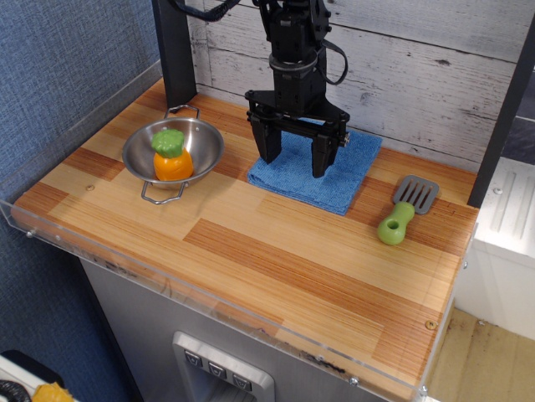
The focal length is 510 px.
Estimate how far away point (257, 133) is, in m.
0.479
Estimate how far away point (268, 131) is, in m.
0.480
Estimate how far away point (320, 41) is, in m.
0.413
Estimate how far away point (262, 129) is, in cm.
47.2
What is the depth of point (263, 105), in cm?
47.5
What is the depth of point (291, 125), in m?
0.462
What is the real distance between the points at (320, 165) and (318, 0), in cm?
14.1
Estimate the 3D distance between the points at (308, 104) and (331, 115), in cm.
2.5
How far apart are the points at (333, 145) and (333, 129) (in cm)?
1.7
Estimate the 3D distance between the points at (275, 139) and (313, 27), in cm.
13.1
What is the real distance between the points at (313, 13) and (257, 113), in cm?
11.5
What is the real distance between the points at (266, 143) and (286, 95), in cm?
6.2
